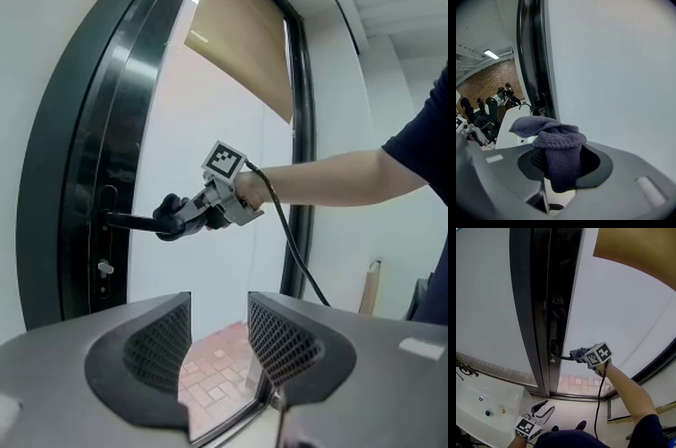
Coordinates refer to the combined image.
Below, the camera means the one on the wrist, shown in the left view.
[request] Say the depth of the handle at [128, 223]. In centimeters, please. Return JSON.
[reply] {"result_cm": 28.1}
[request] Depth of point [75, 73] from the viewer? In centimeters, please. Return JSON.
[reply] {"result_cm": 17.5}
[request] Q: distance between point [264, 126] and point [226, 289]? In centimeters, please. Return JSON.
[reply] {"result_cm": 59.4}
